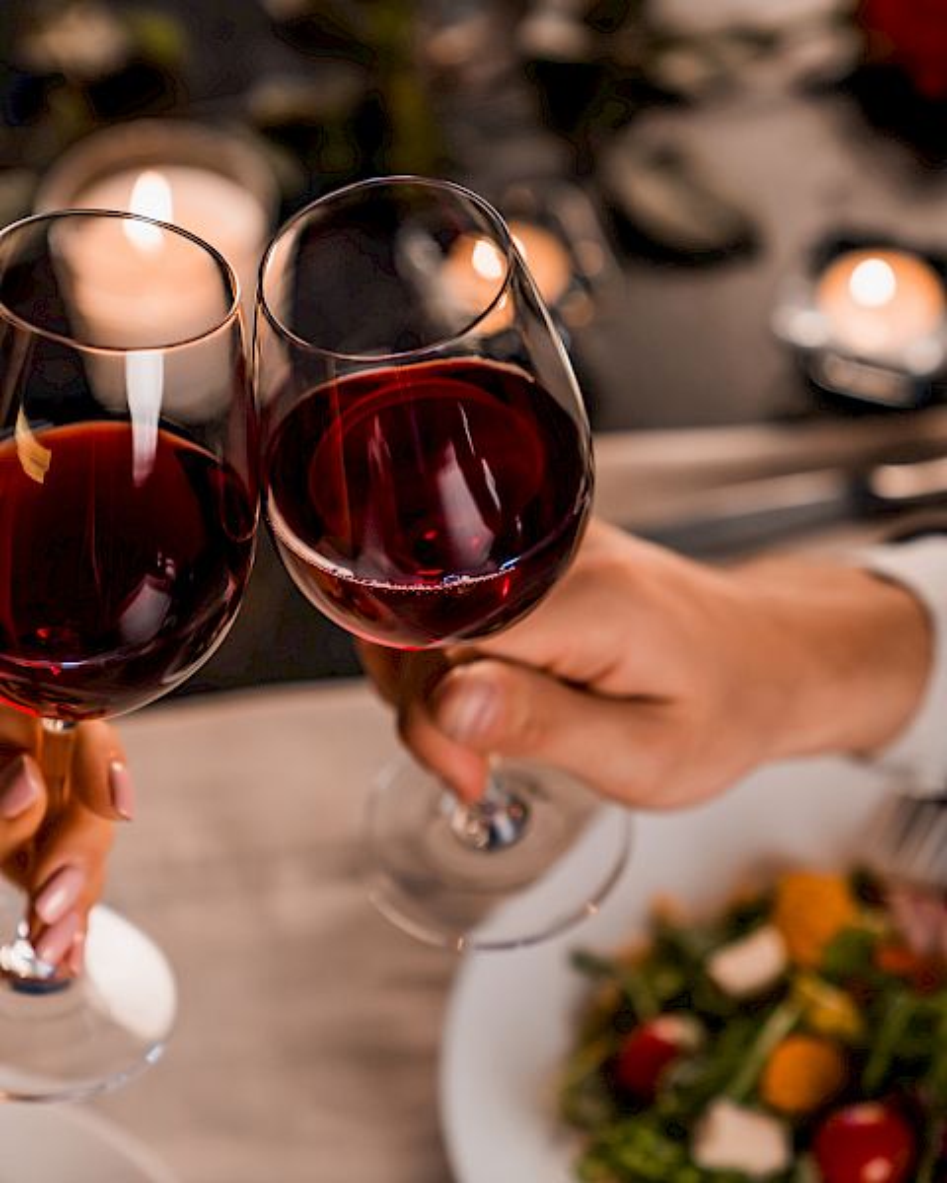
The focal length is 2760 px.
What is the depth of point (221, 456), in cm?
63.1
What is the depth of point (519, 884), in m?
0.826
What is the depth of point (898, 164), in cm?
110.6
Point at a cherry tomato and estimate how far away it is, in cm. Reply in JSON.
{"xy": [652, 1053], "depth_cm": 82.2}
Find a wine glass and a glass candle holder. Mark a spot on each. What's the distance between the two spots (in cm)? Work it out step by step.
Wine glass: pixel (433, 515), depth ≈ 64.3 cm
Glass candle holder: pixel (174, 184), depth ≈ 102.8 cm
Gap in the image plane ≈ 16.8 cm
Depth gap = 102.8 - 64.3 = 38.5 cm
Total distance = sqrt(gap in the image plane^2 + depth gap^2) = sqrt(16.8^2 + 38.5^2) = 42.0 cm
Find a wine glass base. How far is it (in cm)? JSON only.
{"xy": [492, 876], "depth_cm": 83.1}
